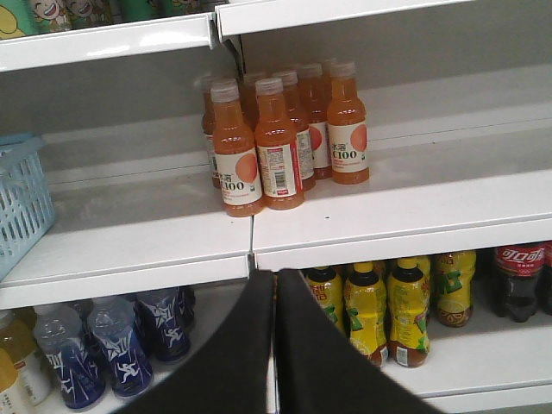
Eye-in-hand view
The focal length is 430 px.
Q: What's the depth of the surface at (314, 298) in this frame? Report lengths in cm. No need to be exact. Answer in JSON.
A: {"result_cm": 10}
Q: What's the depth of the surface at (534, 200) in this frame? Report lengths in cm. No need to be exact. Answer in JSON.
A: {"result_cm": 60}
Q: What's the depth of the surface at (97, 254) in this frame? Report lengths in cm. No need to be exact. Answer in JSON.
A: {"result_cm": 62}
